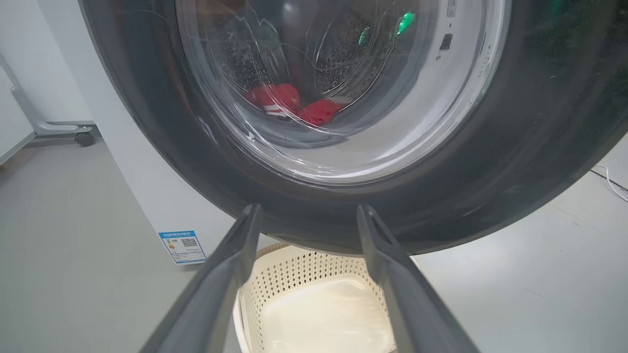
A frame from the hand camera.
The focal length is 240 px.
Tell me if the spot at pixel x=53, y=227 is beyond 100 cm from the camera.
no
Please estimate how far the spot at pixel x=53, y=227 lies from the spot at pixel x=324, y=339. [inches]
23.1
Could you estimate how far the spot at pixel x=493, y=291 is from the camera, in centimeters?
59.7
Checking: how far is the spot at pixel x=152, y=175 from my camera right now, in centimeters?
37.1
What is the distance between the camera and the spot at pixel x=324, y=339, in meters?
0.417
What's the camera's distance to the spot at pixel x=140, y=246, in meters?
0.479
